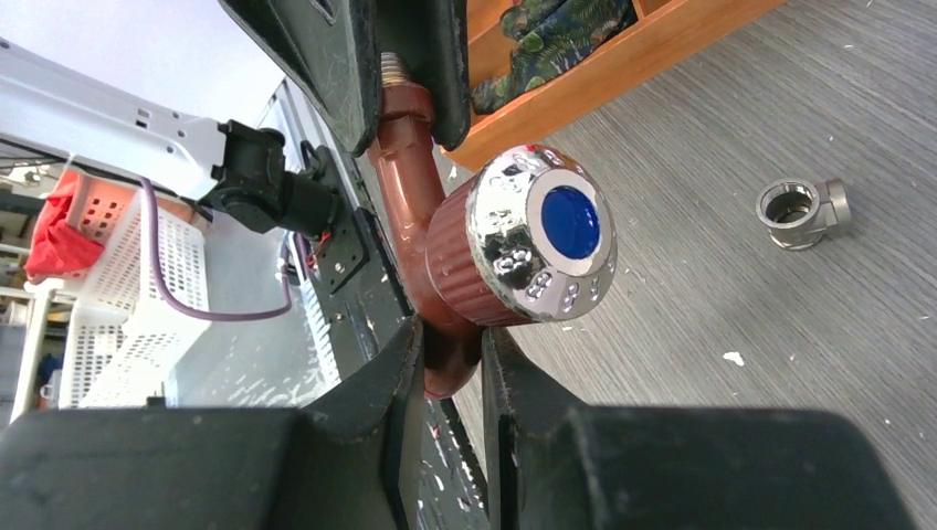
How is the small silvery tee fitting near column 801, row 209 positioned relative to the camera? Give its x, y, z in inches, where the axes are x forward, y left, z up.
=> (9.1, -6.5, 1.2)
Write the position of the knob relative to the camera as x, y, z, in inches, using the axes x forward, y left, z up.
=> (3.6, -0.4, 0.2)
